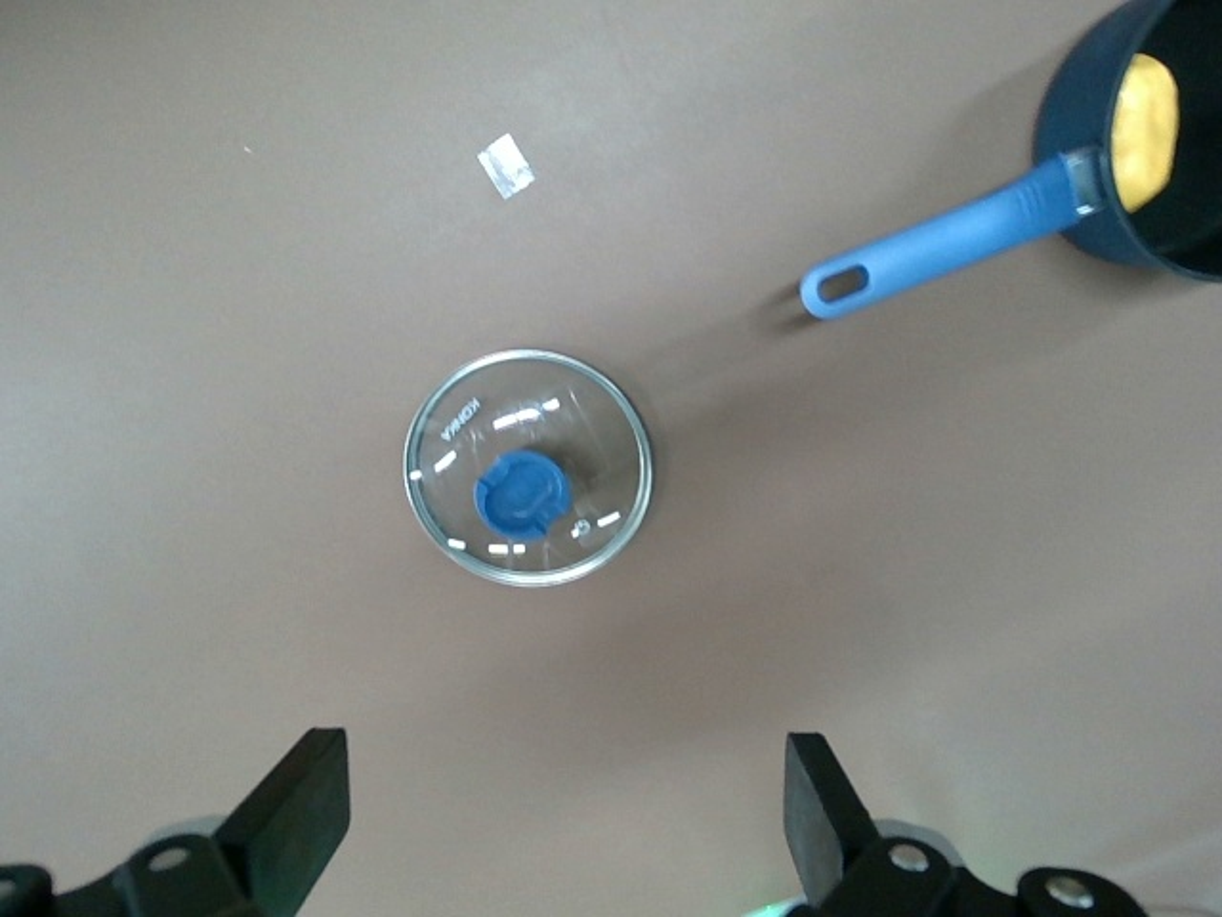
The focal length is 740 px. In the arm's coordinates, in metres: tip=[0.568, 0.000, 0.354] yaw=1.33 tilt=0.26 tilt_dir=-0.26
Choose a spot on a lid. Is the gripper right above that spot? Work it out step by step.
Lid: at (527, 463)
Spot straight below the gripper: (603, 380)
Gap right in the picture ≈ -0.047 m
Gap up in the picture ≈ -0.039 m
Picture right, in the arm's axes = (cos(yaw), sin(yaw)) = (cos(1.33), sin(1.33)) = (0.238, 0.971)
Picture up, in the arm's axes = (-sin(yaw), cos(yaw)) = (-0.971, 0.238)
Move = gap right · picture right + gap up · picture up = -0.047 · (0.238, 0.971) + (-0.039) · (-0.971, 0.238) = (0.027, -0.055) m
Goal = tip + move = (0.568, 0.000) + (0.027, -0.055) = (0.595, -0.055) m
Length of the move = √(0.027² + (-0.055)²) = 0.061 m
Lined up (within 0.02 m)? 0.061 ≥ 0.02, so no
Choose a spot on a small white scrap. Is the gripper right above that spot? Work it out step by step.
Small white scrap: at (503, 161)
Spot straight below the gripper: (603, 380)
Gap right in the picture ≈ -0.060 m
Gap up in the picture ≈ 0.139 m
Picture right, in the arm's axes = (cos(yaw), sin(yaw)) = (cos(1.33), sin(1.33)) = (0.238, 0.971)
Picture up, in the arm's axes = (-sin(yaw), cos(yaw)) = (-0.971, 0.238)
Move = gap right · picture right + gap up · picture up = -0.060 · (0.238, 0.971) + 0.139 · (-0.971, 0.238) = (-0.149, -0.025) m
Goal = tip + move = (0.568, 0.000) + (-0.149, -0.025) = (0.419, -0.025) m
Length of the move = √((-0.149)² + (-0.025)²) = 0.151 m
Lined up (within 0.02 m)? 0.151 ≥ 0.02, so no
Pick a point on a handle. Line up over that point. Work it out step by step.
Handle: at (1041, 205)
Spot straight below the gripper: (603, 380)
Gap right in the picture ≈ 0.238 m
Gap up in the picture ≈ 0.109 m
Picture right, in the arm's axes = (cos(yaw), sin(yaw)) = (cos(1.33), sin(1.33)) = (0.238, 0.971)
Picture up, in the arm's axes = (-sin(yaw), cos(yaw)) = (-0.971, 0.238)
Move = gap right · picture right + gap up · picture up = 0.238 · (0.238, 0.971) + 0.109 · (-0.971, 0.238) = (-0.049, 0.257) m
Goal = tip + move = (0.568, 0.000) + (-0.049, 0.257) = (0.519, 0.257) m
Length of the move = √((-0.049)² + 0.257²) = 0.262 m
Lined up to begin with (within 0.02 m)? 0.262 ≥ 0.02, so no
